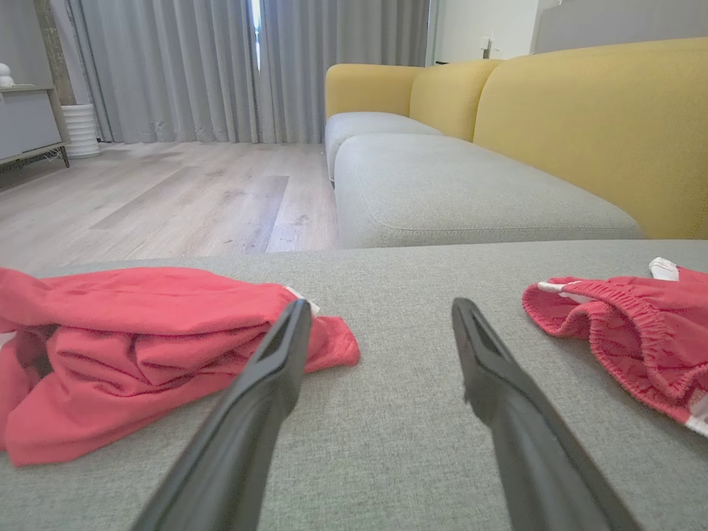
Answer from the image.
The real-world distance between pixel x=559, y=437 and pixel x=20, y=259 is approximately 1.65 meters.
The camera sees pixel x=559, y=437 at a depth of 0.06 meters.
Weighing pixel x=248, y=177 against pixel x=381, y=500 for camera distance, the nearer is pixel x=381, y=500.
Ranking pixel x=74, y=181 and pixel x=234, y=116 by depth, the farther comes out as pixel x=234, y=116.
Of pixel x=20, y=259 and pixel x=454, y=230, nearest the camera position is pixel x=454, y=230.
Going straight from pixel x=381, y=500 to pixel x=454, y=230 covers 0.50 meters.
